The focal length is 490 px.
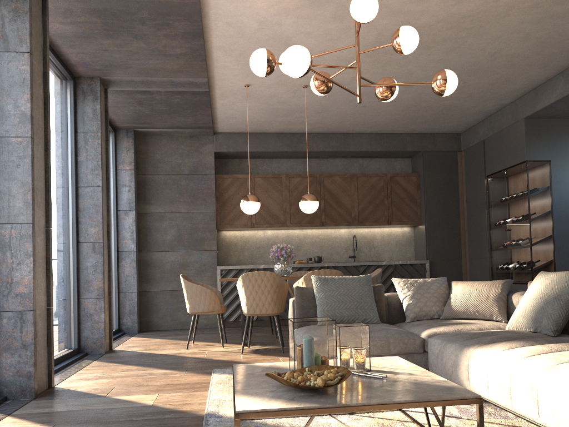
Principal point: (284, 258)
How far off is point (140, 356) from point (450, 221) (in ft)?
17.8

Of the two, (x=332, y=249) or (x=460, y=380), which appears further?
(x=332, y=249)

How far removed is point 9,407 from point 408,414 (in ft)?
8.13

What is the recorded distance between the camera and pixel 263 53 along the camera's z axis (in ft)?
11.2

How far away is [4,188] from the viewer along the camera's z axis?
11.1ft

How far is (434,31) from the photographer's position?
467 cm

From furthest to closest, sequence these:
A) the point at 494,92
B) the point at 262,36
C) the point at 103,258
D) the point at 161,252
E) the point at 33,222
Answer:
the point at 161,252, the point at 494,92, the point at 103,258, the point at 262,36, the point at 33,222

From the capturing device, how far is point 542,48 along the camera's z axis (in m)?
5.10

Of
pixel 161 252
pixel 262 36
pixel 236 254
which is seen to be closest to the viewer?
pixel 262 36

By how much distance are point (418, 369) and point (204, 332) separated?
16.4ft

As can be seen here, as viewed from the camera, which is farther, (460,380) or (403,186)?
(403,186)

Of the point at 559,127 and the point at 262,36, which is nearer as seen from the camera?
the point at 262,36

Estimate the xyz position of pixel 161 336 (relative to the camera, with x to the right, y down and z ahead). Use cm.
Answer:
(-169, 107, 676)

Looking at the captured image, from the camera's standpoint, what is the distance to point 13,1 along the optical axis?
3428 millimetres

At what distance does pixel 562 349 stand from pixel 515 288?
4627 millimetres

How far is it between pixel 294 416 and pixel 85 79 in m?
4.45

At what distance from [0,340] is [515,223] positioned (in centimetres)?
621

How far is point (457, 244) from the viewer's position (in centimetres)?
807

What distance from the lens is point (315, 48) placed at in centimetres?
492

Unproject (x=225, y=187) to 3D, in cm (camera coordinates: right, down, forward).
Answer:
(-94, -114, 784)

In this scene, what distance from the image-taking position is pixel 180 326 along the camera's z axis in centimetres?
754

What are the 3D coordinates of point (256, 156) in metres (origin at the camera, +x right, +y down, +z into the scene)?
(-0.45, -1.69, 8.11)

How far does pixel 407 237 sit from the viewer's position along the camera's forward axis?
335 inches
